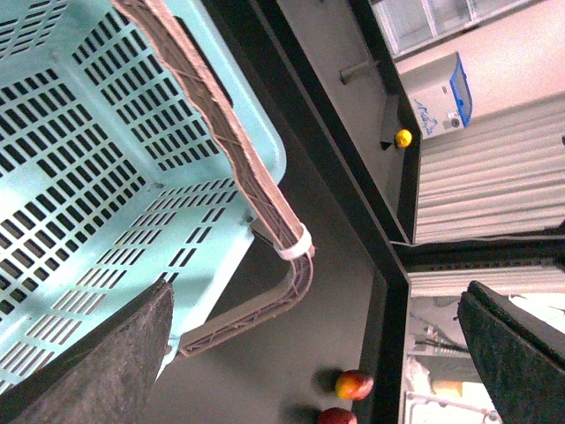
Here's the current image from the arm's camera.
Is the basket seen at (265, 146) sitting left or right of the fingertips?
Left
Tell me whether the jaws would still fall short of the basket seen at (265, 146) once pushed 200 mm along their axis.
Yes
